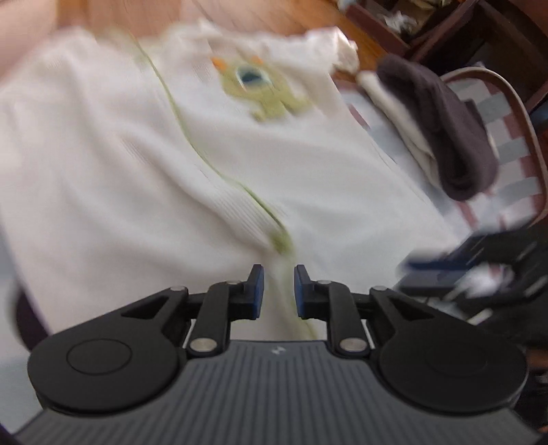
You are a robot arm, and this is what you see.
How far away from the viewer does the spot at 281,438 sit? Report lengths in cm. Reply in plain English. The spot at 281,438 is at a depth of 3.5 cm.
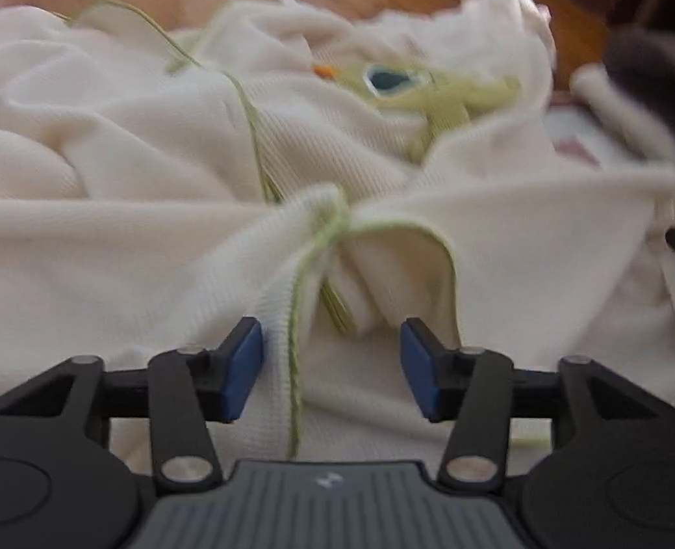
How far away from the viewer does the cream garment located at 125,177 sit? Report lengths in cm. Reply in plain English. The cream garment located at 125,177 is at a depth of 17.8 cm.
